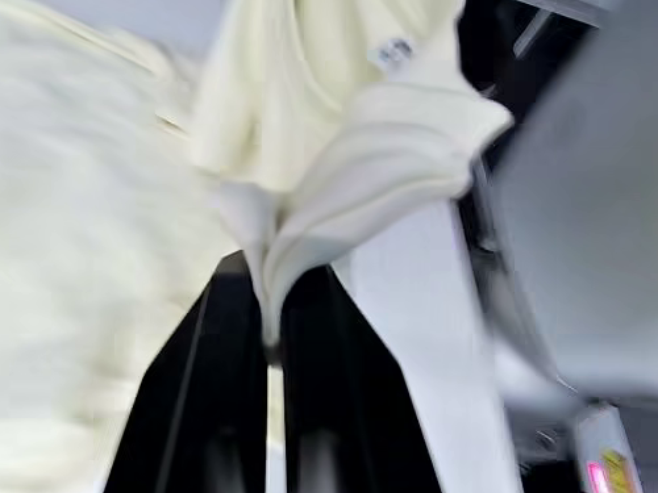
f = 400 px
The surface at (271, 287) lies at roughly 0.070 meters from the camera.
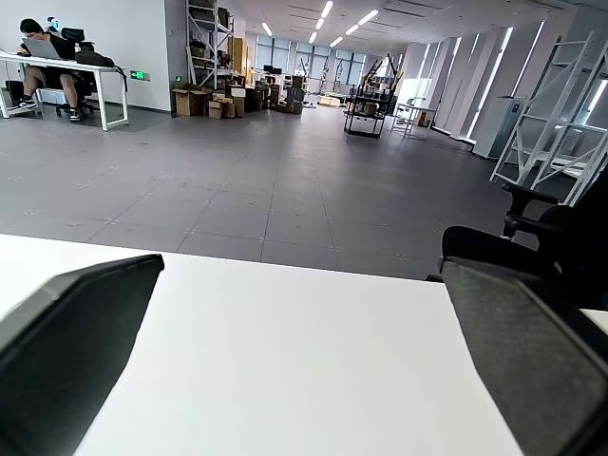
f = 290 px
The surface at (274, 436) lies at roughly 0.245 meters from the camera.
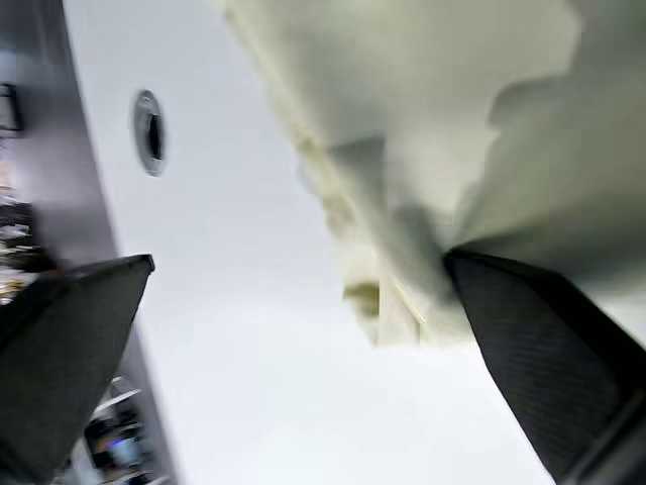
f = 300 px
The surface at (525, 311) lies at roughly 0.063 meters from the camera.
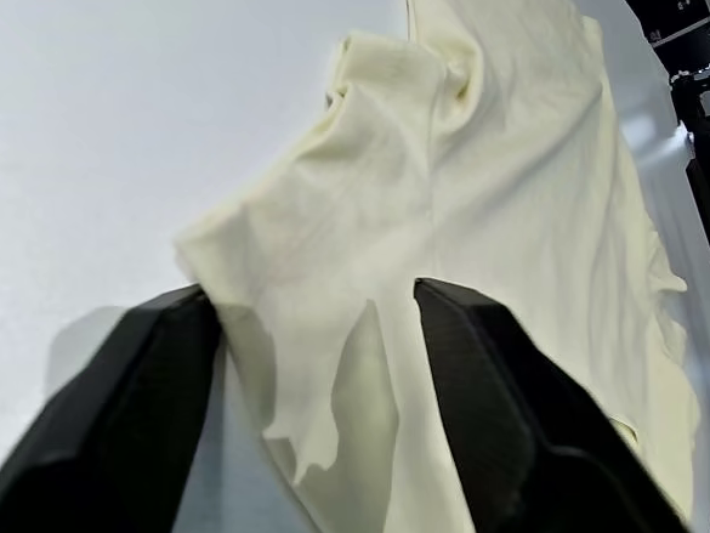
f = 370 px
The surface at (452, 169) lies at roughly 0.172 meters from the camera.
